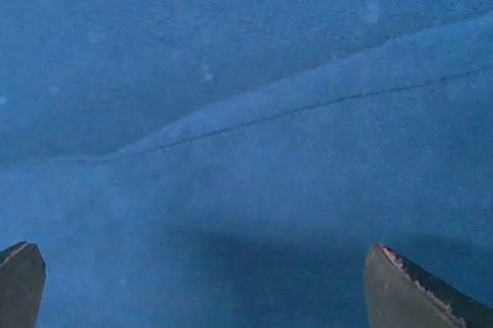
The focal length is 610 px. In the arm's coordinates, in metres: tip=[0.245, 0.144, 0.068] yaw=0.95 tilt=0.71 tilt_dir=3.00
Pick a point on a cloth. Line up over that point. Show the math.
Cloth: pixel (225, 56)
Where the gripper would land: (268, 204)
Gap right in the image ≈ -0.017 m
Gap up in the image ≈ 0.047 m
Image right, in the arm's axes = (cos(yaw), sin(yaw)) = (cos(0.95), sin(0.95)) = (0.582, 0.813)
Image up, in the arm's axes = (-sin(yaw), cos(yaw)) = (-0.813, 0.582)
Move = gap right × image right + gap up × image up = -0.017 × (0.582, 0.813) + 0.047 × (-0.813, 0.582) = (-0.048, 0.014) m
New position = tip + move = (0.245, 0.144) + (-0.048, 0.014) = (0.197, 0.158) m
Distance to move = √((-0.048)² + 0.014²) = 0.050 m
Lined up already (within 0.02 m)? 0.050 ≥ 0.02, so no
